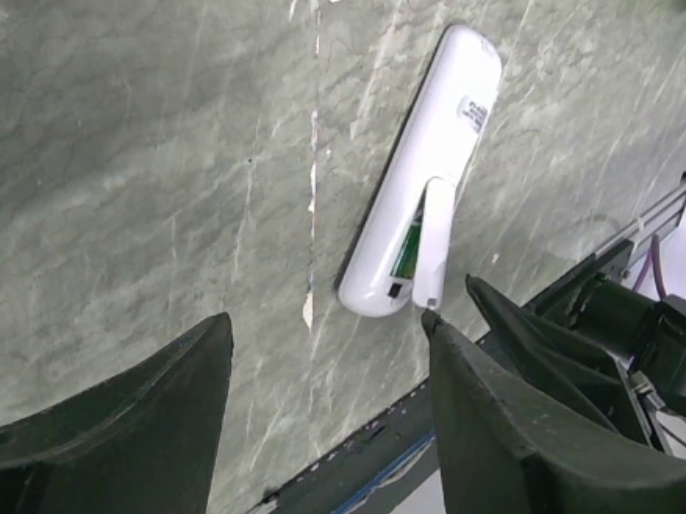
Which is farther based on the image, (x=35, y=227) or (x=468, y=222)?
(x=468, y=222)

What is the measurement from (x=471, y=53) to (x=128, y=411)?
234 mm

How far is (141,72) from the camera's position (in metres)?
0.184

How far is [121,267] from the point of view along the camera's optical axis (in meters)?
0.207

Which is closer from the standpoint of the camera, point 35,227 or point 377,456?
point 35,227

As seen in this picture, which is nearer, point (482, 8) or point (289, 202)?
point (289, 202)

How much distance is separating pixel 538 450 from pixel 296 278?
0.210m

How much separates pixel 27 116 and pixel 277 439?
8.29 inches

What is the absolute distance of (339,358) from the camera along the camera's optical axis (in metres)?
0.331

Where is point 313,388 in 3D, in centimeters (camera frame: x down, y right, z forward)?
(6.9, -1.6, 32.4)

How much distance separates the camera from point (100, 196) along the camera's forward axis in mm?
190

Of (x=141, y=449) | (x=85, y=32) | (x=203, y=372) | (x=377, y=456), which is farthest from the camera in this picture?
(x=377, y=456)

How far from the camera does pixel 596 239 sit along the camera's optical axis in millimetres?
569

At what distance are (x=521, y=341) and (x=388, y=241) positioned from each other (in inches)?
2.93

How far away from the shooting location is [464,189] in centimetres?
35.2

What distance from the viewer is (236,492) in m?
0.312

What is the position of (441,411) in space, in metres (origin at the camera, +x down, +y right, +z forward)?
(0.033, 0.021, 0.128)

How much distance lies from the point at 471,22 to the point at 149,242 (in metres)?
0.185

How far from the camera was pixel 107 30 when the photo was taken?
0.561 ft

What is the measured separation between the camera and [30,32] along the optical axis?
0.157m

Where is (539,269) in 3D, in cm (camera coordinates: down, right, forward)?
(1.0, 16.0, 49.5)

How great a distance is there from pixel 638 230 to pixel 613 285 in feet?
0.447

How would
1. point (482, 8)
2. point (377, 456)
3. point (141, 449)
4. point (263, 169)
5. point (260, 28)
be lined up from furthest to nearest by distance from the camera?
point (377, 456) → point (482, 8) → point (263, 169) → point (260, 28) → point (141, 449)
